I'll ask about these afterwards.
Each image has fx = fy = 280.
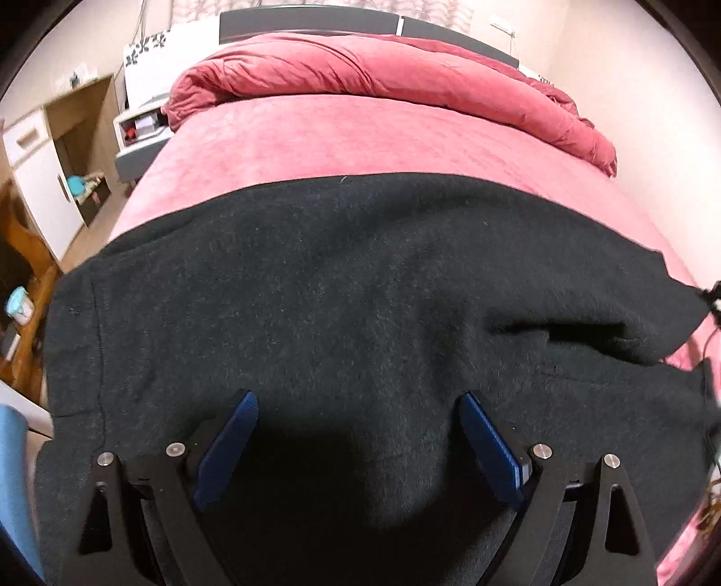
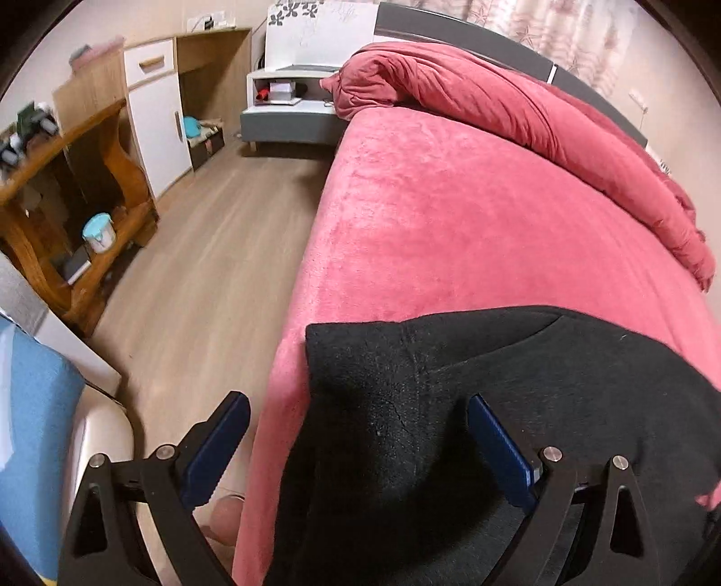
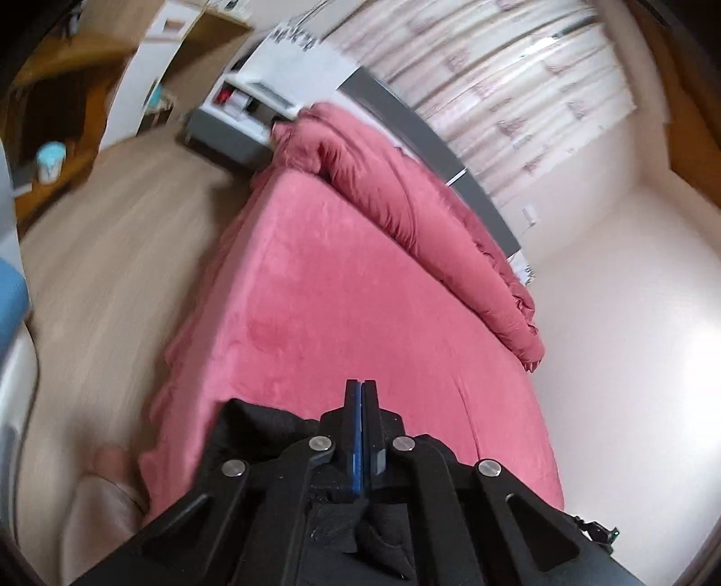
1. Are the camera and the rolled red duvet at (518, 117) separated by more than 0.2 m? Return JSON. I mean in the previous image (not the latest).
{"estimate": true}
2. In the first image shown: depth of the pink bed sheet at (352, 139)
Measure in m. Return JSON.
{"estimate_m": 0.303}
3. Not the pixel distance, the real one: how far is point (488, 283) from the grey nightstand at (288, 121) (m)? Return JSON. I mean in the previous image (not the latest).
{"estimate_m": 1.174}
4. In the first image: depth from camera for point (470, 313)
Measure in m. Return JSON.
{"estimate_m": 0.128}
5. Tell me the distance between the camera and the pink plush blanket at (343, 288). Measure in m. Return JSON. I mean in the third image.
{"estimate_m": 0.516}
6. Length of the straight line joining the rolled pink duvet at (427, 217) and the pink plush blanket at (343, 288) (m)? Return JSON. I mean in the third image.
{"estimate_m": 0.475}
